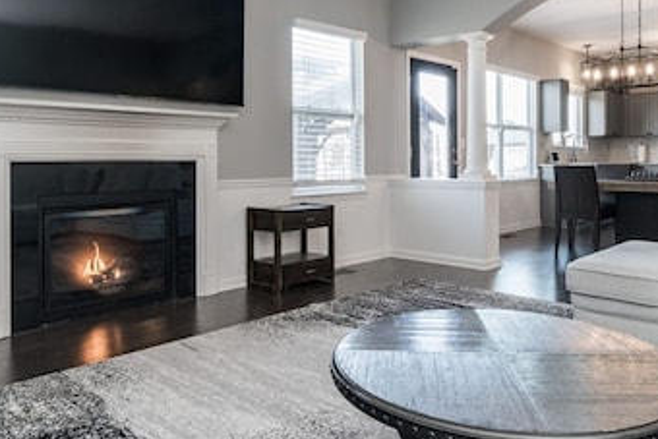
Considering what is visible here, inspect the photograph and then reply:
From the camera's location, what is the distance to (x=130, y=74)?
3.86 m

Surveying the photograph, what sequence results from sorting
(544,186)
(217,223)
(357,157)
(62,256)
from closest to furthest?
(62,256), (217,223), (357,157), (544,186)

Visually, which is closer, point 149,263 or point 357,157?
point 149,263

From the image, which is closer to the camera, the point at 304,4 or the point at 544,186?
the point at 304,4

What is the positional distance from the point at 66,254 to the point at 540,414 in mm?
3199

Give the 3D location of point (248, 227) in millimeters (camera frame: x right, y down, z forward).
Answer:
(-620, 45, 4693)

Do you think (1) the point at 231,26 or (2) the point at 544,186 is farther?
(2) the point at 544,186

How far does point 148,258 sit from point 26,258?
31.5 inches

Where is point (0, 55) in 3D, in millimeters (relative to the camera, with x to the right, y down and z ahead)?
(-1814, -923, 3306)

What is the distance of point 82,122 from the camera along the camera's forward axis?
3.71 meters

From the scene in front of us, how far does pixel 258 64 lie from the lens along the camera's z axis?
467 cm

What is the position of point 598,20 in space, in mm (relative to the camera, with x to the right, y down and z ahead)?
(3374, -2491, 6978)

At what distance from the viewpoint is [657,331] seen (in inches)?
113

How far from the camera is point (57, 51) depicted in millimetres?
3516

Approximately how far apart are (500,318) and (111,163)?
9.14 ft

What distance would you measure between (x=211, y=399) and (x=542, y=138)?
7.23 m

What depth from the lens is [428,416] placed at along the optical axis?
137cm

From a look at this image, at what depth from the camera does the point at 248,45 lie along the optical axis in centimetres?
458

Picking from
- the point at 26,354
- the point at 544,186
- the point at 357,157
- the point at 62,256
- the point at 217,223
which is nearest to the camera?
the point at 26,354

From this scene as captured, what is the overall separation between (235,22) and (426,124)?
301cm

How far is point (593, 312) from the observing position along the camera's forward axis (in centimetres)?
312

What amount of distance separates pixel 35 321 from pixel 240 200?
1.65 metres

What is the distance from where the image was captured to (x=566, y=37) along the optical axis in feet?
26.3
